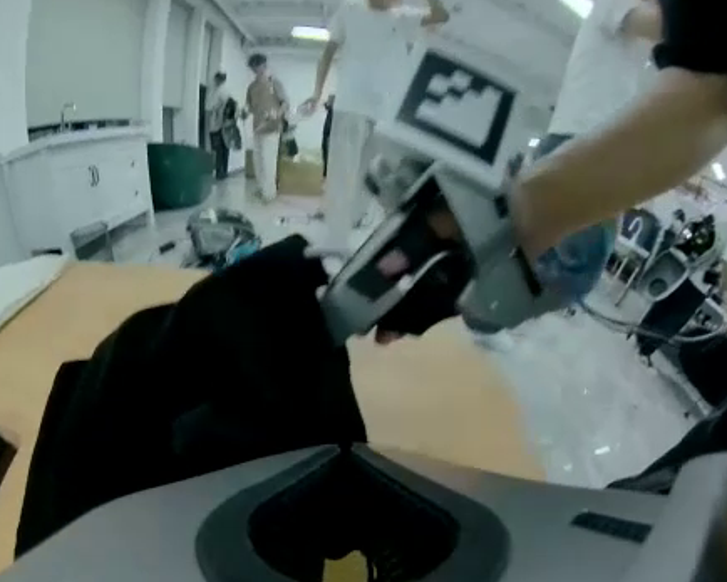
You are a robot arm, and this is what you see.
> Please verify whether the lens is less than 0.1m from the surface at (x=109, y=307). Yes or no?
no
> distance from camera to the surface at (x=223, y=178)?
roughly 3.54m
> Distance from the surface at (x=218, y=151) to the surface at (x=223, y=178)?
roughly 0.42m
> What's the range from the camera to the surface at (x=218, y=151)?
roughly 3.29m
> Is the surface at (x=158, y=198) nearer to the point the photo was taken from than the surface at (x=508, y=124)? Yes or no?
no
